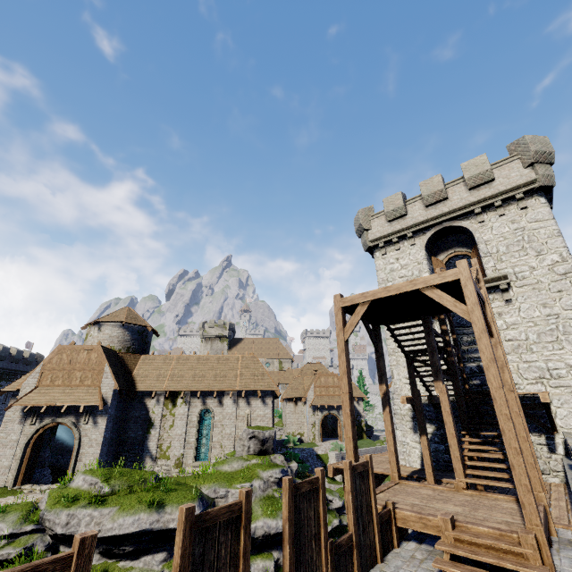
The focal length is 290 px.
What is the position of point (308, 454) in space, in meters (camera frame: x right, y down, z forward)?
(2.62, 19.37, 32.88)

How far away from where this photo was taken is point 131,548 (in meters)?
13.4

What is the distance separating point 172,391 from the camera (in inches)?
947

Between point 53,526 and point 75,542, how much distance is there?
15847 millimetres

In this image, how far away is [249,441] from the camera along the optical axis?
1988cm

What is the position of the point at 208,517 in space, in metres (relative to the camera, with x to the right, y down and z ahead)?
(-0.97, 2.88, 3.57)

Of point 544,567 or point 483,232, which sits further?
point 483,232

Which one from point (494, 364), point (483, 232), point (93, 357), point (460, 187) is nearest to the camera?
point (494, 364)

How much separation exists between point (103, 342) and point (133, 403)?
621 centimetres

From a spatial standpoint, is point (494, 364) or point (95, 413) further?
point (95, 413)

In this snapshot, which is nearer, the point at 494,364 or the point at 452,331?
the point at 494,364

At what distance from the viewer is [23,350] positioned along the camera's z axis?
4419 centimetres

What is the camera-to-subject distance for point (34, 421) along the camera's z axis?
778 inches

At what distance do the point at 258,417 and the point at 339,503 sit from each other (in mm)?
8467

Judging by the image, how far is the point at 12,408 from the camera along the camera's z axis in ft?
74.1

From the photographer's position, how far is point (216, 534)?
11.9 feet

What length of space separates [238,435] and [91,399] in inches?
437

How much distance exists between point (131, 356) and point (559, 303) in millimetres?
30074

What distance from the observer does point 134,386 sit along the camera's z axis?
2367cm

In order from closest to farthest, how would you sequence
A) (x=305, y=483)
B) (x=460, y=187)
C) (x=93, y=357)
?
(x=305, y=483)
(x=460, y=187)
(x=93, y=357)

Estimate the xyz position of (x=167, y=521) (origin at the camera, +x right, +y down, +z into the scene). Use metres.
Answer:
(-5.66, 11.26, 13.67)

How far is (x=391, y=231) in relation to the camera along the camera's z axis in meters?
20.2

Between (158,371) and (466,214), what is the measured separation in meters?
26.4
